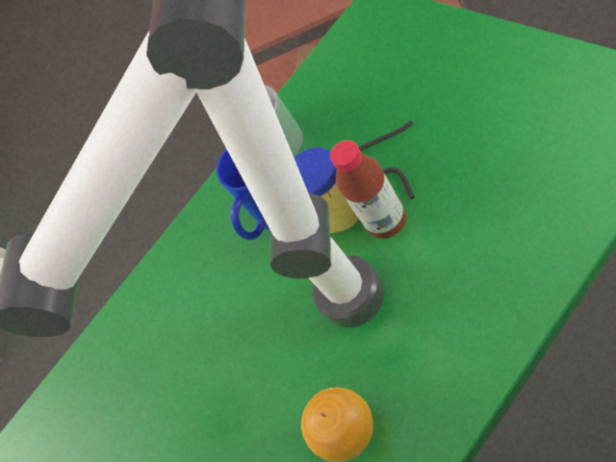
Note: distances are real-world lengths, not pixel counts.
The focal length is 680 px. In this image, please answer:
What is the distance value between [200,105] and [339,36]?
1.434m

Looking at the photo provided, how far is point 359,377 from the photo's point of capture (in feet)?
2.363

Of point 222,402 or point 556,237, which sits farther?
point 222,402

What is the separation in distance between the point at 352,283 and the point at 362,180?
108mm

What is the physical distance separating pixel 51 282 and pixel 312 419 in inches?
11.13

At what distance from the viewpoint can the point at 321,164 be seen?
754mm

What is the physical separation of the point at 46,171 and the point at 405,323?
210.3 centimetres

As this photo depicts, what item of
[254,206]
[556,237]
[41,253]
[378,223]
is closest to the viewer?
[41,253]

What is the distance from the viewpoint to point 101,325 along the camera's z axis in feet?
2.948

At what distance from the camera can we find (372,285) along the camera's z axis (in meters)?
0.727

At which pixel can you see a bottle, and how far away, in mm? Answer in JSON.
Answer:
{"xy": [368, 191], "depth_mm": 707}

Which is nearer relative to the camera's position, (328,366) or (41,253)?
(41,253)

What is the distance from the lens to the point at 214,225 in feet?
2.965

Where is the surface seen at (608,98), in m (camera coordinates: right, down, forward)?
(0.337, -0.148, 0.761)

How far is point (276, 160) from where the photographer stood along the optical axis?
1.703 ft

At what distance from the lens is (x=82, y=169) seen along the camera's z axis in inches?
18.02

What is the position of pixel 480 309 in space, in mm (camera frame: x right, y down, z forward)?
(179, 81, 703)

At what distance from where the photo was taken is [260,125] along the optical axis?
1.585 ft
